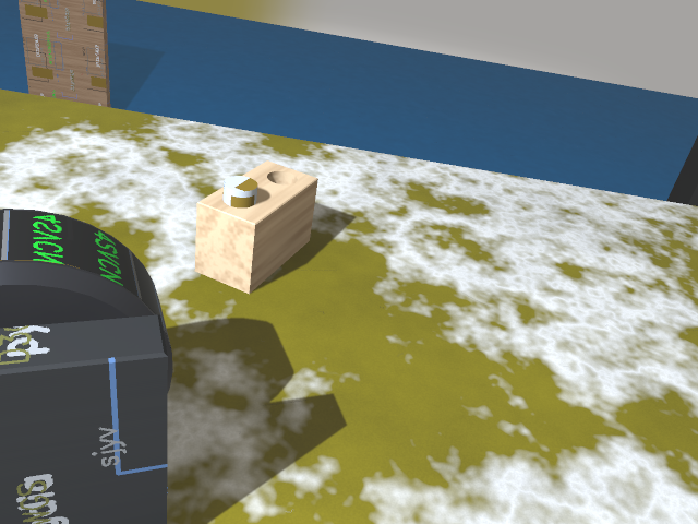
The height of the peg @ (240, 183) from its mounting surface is 0.3 inches.
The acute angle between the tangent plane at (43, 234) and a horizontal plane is 17 degrees.
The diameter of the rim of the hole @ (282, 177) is 0.6 inches.
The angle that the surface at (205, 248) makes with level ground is 90 degrees.
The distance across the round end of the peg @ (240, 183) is 0.6 inches.
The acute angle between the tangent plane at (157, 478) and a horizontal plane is 90 degrees.
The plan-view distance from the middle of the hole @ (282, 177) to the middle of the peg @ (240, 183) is 1.4 inches.
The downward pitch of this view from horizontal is 32 degrees.
